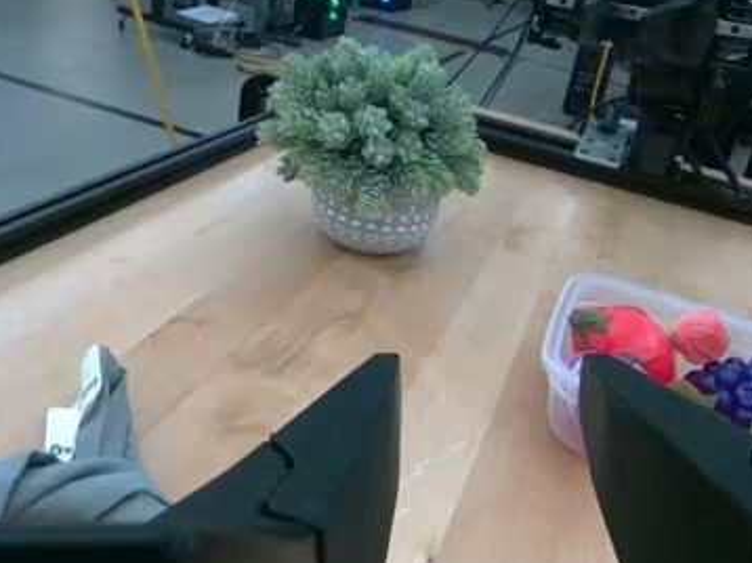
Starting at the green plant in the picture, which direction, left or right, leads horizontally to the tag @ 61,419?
left
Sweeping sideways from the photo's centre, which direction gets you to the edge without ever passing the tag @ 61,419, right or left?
right
